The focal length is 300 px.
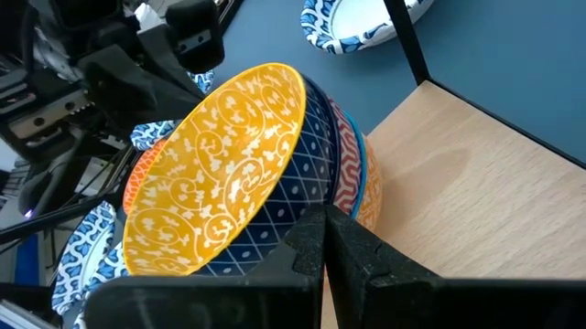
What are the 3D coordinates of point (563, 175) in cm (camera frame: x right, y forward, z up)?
(12.7, 14.0, -0.5)

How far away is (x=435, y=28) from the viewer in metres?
0.281

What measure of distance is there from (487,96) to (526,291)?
0.234 m

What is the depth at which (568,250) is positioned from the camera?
12.9 cm

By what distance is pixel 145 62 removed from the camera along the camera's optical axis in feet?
0.714

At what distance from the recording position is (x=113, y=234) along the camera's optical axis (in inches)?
18.62

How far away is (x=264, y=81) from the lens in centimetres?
16.4

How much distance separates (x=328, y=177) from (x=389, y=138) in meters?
0.110

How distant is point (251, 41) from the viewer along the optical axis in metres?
0.511

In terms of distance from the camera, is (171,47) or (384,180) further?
(171,47)

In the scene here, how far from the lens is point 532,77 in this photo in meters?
0.210

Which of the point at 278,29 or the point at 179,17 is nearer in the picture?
the point at 179,17

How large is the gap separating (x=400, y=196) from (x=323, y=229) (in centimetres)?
11.9

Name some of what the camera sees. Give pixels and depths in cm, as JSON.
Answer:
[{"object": "top bowl", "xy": [293, 206], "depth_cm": 10.8}]

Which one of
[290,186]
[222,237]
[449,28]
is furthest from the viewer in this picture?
[449,28]

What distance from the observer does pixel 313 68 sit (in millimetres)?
372

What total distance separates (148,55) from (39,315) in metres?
0.589

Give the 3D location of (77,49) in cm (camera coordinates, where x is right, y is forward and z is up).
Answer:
(-15.2, 20.4, 8.1)
